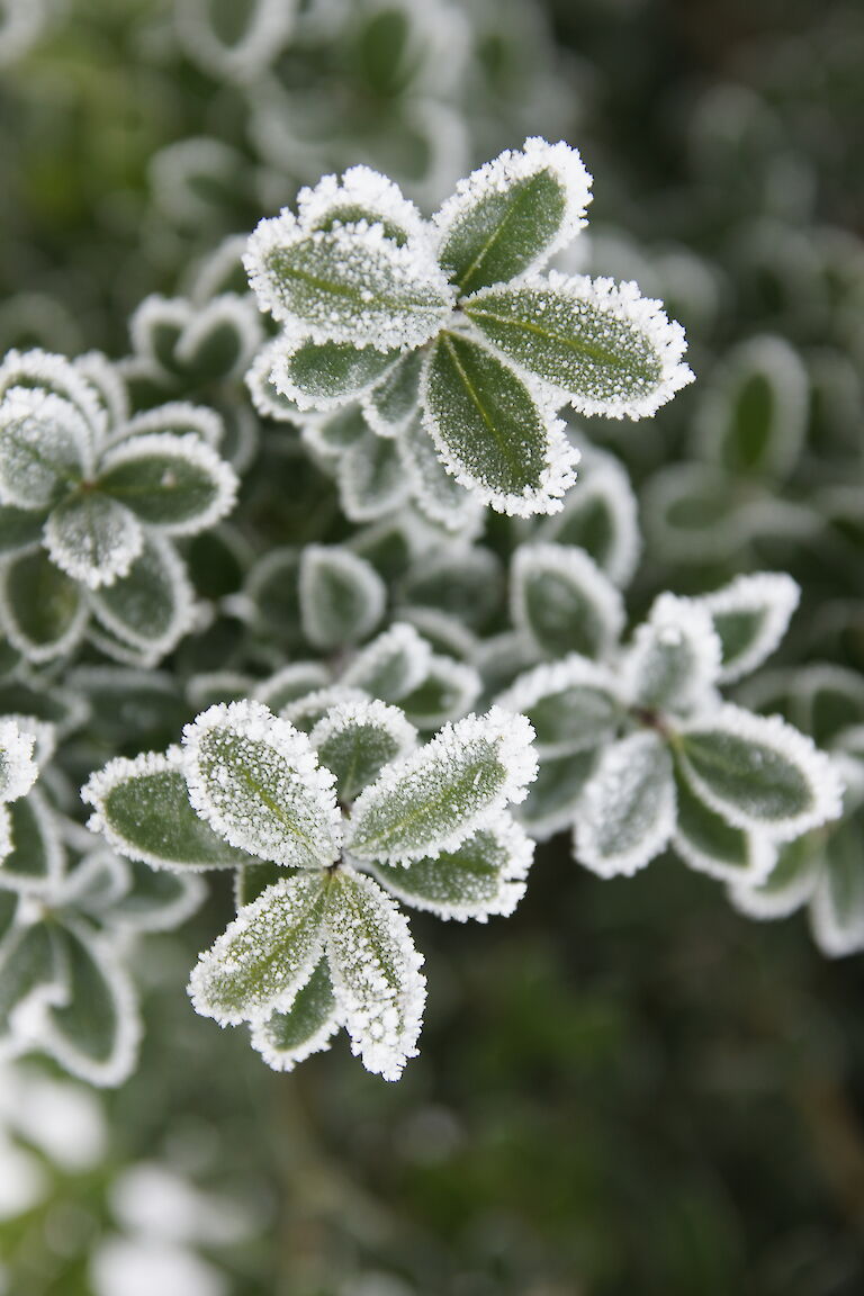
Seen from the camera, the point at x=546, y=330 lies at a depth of 0.189 m.
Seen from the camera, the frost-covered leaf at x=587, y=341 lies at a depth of 0.187 m.
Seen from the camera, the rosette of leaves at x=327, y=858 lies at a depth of 0.186 m.
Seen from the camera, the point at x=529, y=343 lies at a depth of 0.190 m.
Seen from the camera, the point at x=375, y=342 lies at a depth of 0.189 m.
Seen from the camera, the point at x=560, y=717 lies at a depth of 0.217 m.
